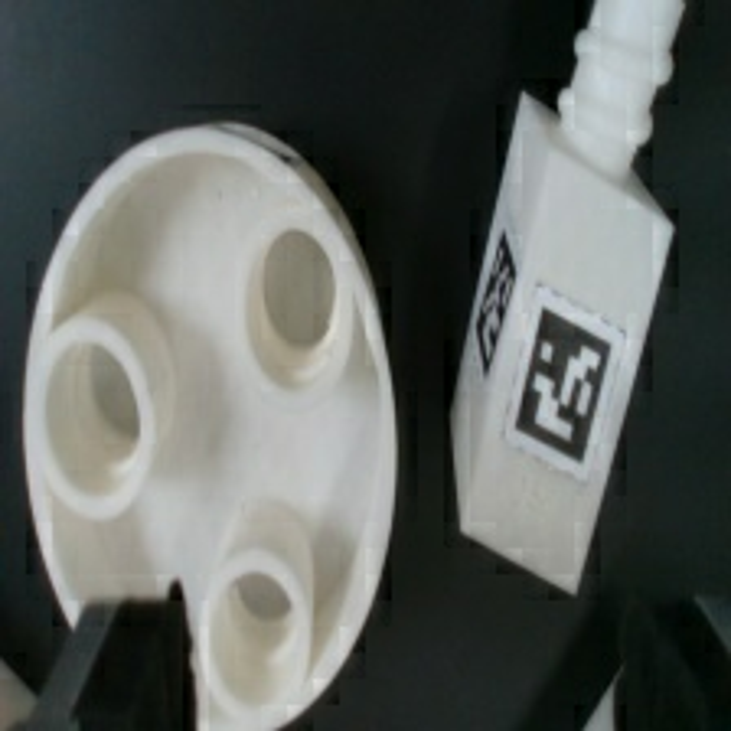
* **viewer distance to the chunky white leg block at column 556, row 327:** 0.137 m.
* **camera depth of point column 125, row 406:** 0.164 m.
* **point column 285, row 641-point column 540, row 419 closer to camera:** Point column 540, row 419.
